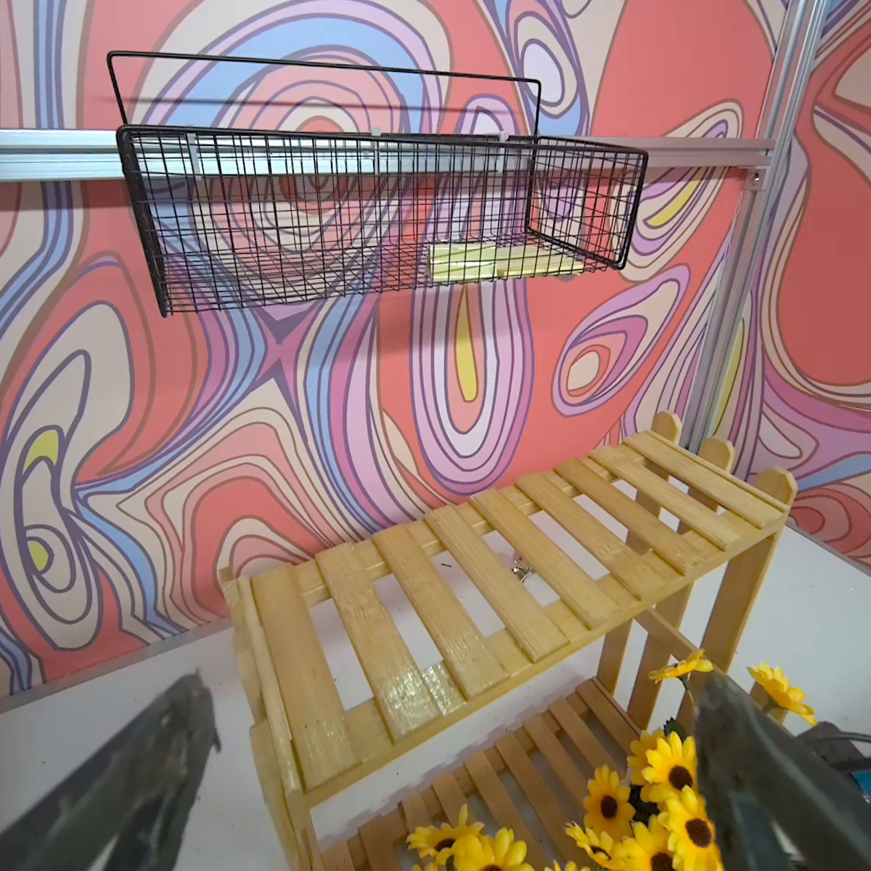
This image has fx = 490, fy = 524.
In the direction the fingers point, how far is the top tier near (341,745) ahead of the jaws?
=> Around 4.1 centimeters
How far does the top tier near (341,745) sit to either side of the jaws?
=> Left 3.5 centimeters
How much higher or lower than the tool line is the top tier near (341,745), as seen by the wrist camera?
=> Down 7.8 centimeters
